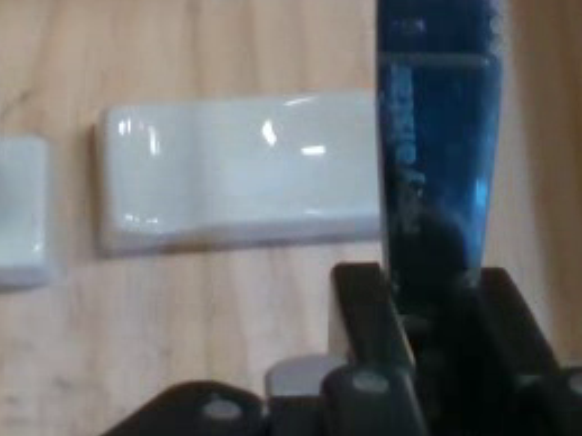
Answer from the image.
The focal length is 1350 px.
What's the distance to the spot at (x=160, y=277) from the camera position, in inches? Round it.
roughly 13 inches

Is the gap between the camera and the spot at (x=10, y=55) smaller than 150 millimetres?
no

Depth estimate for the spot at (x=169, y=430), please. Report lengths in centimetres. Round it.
roughly 13 centimetres

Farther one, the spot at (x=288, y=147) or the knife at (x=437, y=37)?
the spot at (x=288, y=147)

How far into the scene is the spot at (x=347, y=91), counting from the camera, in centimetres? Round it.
roughly 33 centimetres

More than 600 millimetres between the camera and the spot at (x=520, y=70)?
no

